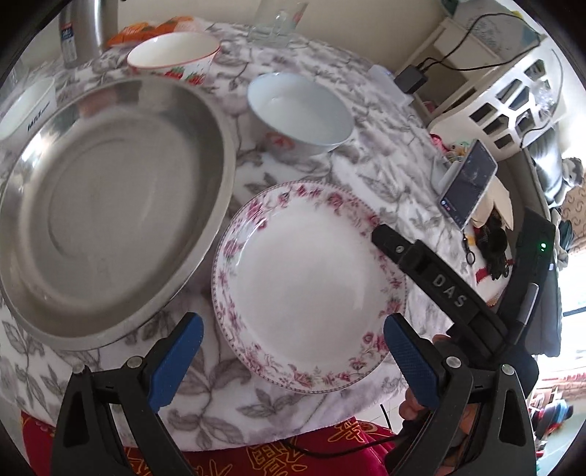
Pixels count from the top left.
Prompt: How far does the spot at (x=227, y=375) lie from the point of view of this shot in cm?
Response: Approximately 15.4 cm.

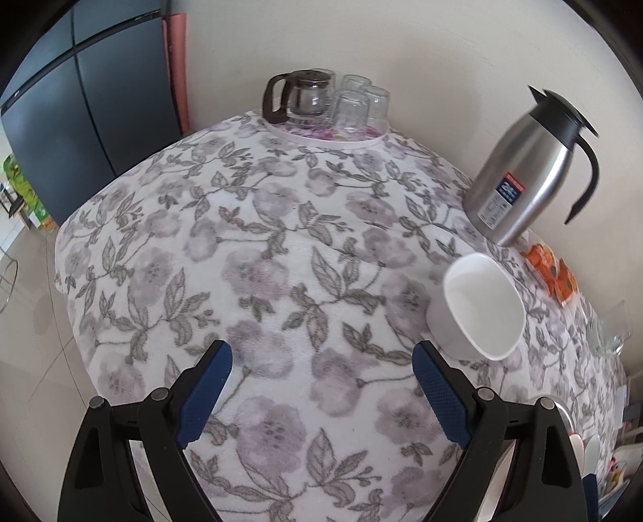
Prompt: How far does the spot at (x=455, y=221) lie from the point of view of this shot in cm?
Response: Approximately 34.1 cm.

